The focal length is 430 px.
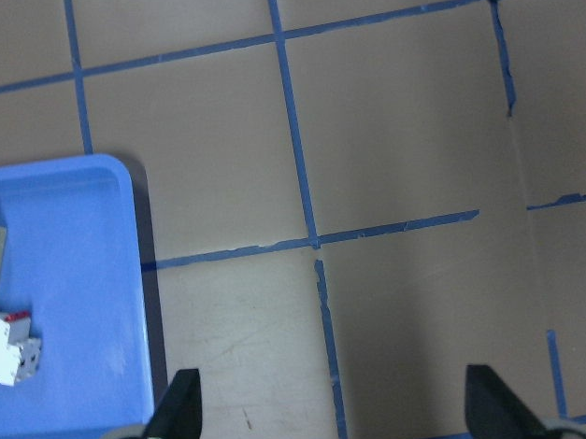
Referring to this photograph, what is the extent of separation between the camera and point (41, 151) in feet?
1.647

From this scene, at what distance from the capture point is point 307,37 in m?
0.492

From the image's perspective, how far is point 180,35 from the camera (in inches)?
19.63

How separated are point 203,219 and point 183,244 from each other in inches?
1.39

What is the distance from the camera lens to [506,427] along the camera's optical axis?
115 mm

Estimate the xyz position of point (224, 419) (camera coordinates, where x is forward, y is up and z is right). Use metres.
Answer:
(0.484, -0.224, -0.076)

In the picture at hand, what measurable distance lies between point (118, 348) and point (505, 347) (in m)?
0.429

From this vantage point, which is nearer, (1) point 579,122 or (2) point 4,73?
(1) point 579,122

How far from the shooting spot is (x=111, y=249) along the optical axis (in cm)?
49.3

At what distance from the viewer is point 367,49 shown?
0.488m

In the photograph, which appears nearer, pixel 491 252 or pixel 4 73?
pixel 491 252

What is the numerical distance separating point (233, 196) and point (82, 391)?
278 millimetres

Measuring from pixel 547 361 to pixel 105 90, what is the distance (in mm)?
581

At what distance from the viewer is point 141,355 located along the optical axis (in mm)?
462

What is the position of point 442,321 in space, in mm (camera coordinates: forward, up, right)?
(476, -113, 164)

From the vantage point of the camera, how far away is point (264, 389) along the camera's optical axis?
19.00 inches

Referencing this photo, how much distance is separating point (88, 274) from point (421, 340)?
1.248 feet

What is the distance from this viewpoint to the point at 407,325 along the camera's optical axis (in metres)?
0.477

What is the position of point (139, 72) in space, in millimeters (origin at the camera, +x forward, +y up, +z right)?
(499, 169, -176)

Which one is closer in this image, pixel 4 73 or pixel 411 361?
pixel 411 361

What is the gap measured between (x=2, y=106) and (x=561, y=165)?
0.640m
